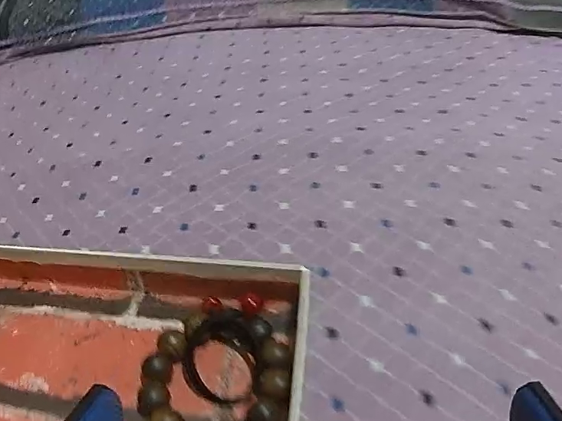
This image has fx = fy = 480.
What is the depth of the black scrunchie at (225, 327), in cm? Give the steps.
Physical size ≈ 5.8 cm
Opposite edges: (216, 403), (224, 308)
Apparent size = √((224 - 216)² + (403 - 308)²) = 95 px
Depth = focal length × physical size / apparent size = 480 × 5.8 / 95 = 29.3 cm
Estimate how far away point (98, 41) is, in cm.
73.8
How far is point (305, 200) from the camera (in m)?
0.398
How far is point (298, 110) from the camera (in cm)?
52.6
